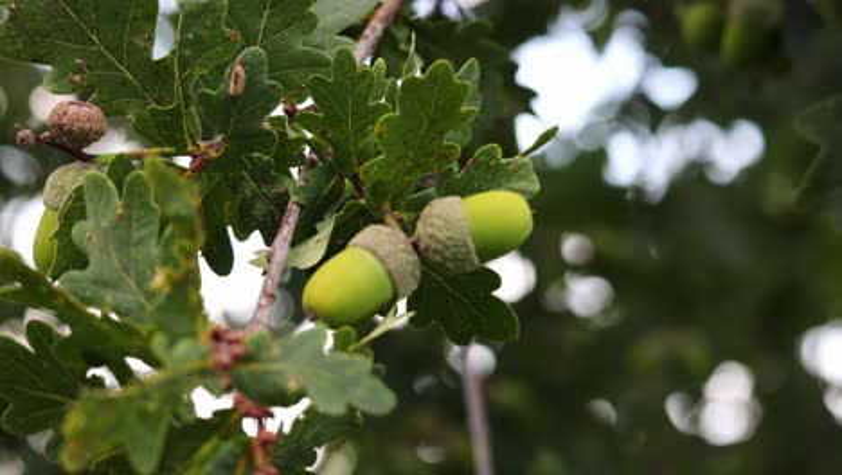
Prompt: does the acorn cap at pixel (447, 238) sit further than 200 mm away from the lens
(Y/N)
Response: Y

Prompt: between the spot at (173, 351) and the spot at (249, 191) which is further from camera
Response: The spot at (249, 191)

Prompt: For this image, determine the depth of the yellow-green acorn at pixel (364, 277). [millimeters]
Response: 390 mm

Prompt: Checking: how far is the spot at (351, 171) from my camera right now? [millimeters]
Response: 428 mm

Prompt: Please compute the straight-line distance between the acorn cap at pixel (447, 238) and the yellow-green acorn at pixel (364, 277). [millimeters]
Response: 20 mm

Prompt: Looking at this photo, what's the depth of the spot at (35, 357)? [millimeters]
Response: 408 mm

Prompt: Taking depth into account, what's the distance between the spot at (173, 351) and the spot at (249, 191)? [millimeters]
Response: 110 mm

